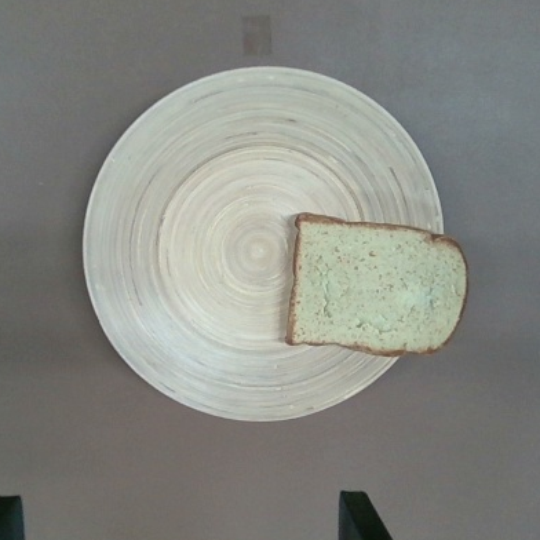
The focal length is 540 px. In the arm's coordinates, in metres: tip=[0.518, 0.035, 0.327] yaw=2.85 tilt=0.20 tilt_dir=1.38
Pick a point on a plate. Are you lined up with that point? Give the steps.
Plate: pixel (203, 186)
Going straight down, the gripper lands at: (198, 267)
Error right in the picture ≈ 0.006 m
Error up in the picture ≈ 0.071 m
Picture right, in the arm's axes = (cos(yaw), sin(yaw)) = (cos(2.85), sin(2.85)) = (-0.958, 0.287)
Picture up, in the arm's axes = (-sin(yaw), cos(yaw)) = (-0.287, -0.958)
Move = error right · picture right + error up · picture up = 0.006 · (-0.958, 0.287) + 0.071 · (-0.287, -0.958) = (-0.026, -0.066) m
Target = tip + move = (0.518, 0.035) + (-0.026, -0.066) = (0.492, -0.031) m
Length of the move = √((-0.026)² + (-0.066)²) = 0.071 m
Lined up (within 0.02 m)? 0.071 ≥ 0.02, so no
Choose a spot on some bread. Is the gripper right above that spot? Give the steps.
Bread: pixel (380, 288)
Going straight down, the gripper lands at: (198, 267)
Error right in the picture ≈ 0.153 m
Error up in the picture ≈ -0.012 m
Picture right, in the arm's axes = (cos(yaw), sin(yaw)) = (cos(2.85), sin(2.85)) = (-0.958, 0.287)
Picture up, in the arm's axes = (-sin(yaw), cos(yaw)) = (-0.287, -0.958)
Move = error right · picture right + error up · picture up = 0.153 · (-0.958, 0.287) + (-0.012) · (-0.287, -0.958) = (-0.143, 0.055) m
Target = tip + move = (0.518, 0.035) + (-0.143, 0.055) = (0.375, 0.090) m
Length of the move = √((-0.143)² + 0.055²) = 0.153 m
Lined up (within 0.02 m)? 0.153 ≥ 0.02, so no
